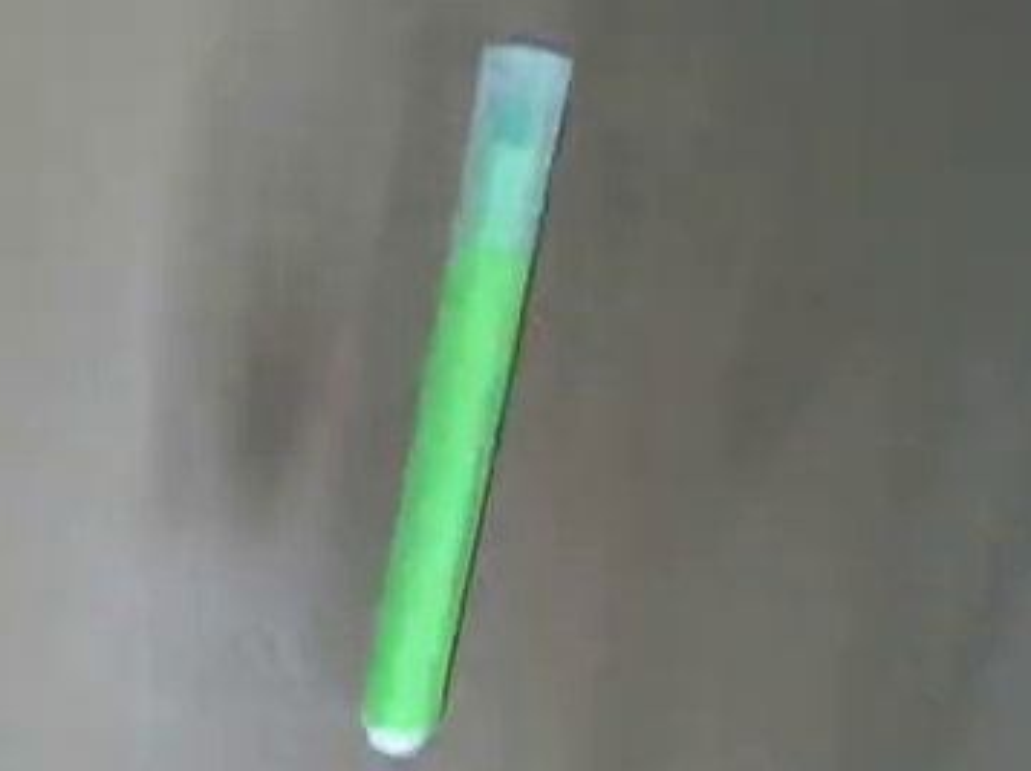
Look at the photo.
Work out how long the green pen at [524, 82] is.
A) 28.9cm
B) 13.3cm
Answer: B) 13.3cm
